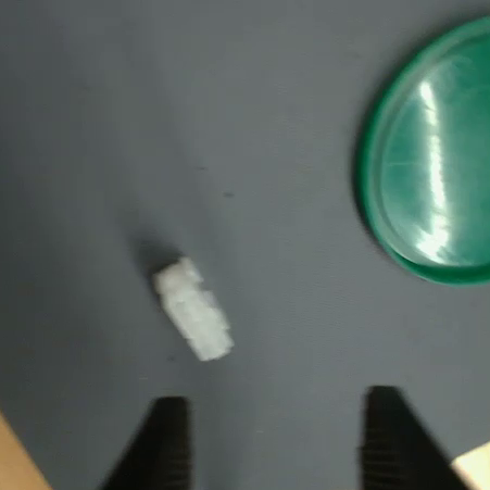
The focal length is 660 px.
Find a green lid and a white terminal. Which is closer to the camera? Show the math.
Green lid: pixel (474, 185), depth: about 21.9 cm
White terminal: pixel (189, 304), depth: about 19.6 cm
Depths: 19.6 < 21.9
Answer: white terminal
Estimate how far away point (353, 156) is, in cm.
20.9
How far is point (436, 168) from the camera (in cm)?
21.4
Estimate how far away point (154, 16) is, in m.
0.184
